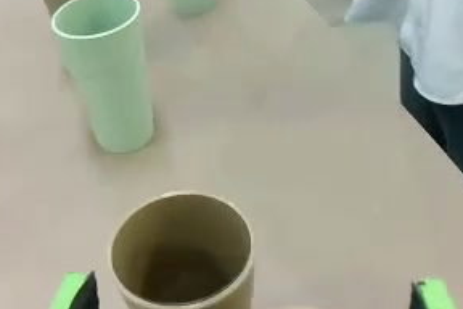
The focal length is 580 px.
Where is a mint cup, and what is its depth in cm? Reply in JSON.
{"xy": [121, 90], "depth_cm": 57.1}
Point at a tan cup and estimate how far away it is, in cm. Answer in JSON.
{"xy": [180, 251], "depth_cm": 39.3}
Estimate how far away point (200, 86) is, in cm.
71.1
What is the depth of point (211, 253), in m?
0.392
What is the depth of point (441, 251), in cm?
49.0
